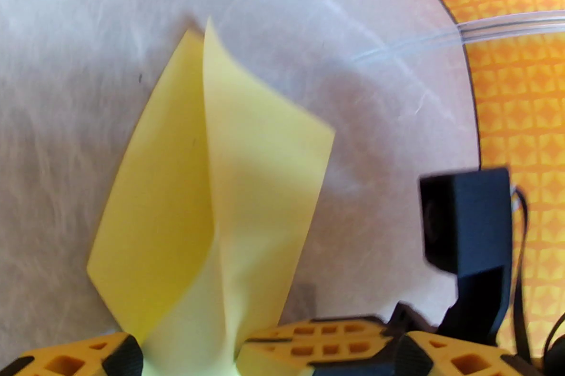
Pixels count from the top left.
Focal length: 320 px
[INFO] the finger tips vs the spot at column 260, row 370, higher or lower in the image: higher
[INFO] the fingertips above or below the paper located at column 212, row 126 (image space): below
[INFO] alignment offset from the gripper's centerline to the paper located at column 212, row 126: left: 1.1cm; up: 4.8cm
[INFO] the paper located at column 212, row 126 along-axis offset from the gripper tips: 6.8cm
